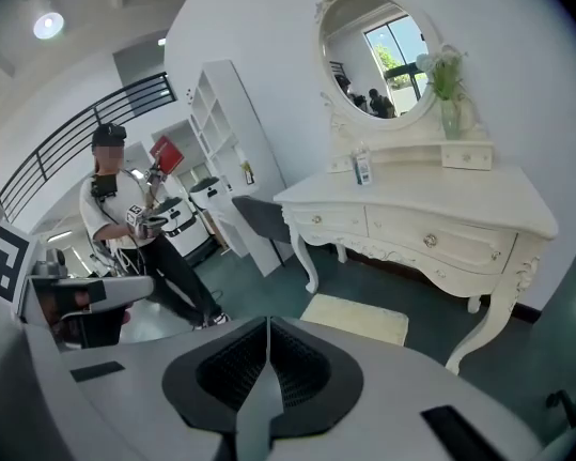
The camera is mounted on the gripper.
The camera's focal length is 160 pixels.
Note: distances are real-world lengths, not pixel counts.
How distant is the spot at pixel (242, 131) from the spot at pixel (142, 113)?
291.9 centimeters.
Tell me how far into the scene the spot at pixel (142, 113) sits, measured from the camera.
200.5 centimeters.
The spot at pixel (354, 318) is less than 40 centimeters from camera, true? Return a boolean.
False
